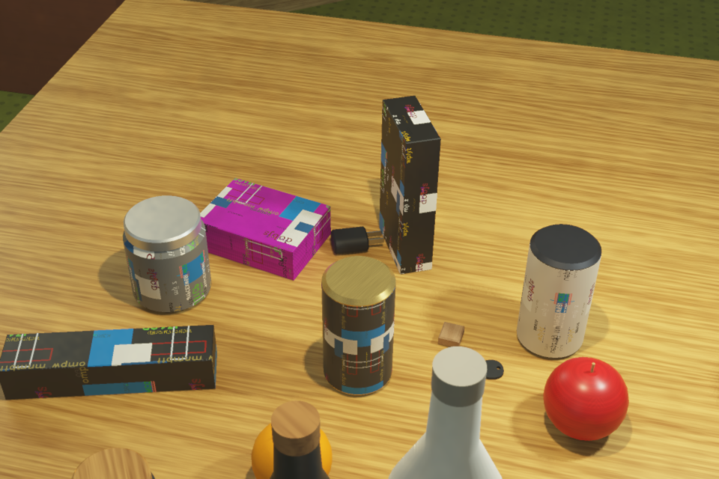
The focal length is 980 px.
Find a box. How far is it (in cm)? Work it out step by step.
Location: (108, 361)
Edges: (106, 330), (110, 394)
Apparent size = √((110 − 106)² + (394 − 330)²) = 64 px
Actual size ≈ 5.9 cm
Distance from the camera = focal length × actual size / apparent size = 980 × 5.9 / 64 = 90.3 cm
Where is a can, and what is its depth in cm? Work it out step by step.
Location: (558, 290)
Edges: (547, 357), (569, 224)
Apparent size = √((569 − 547)² + (357 − 224)²) = 135 px
Actual size ≈ 13.3 cm
Distance from the camera = focal length × actual size / apparent size = 980 × 13.3 / 135 = 96.5 cm
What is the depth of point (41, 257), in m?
1.075
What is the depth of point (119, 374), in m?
0.905
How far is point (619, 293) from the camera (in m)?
1.037
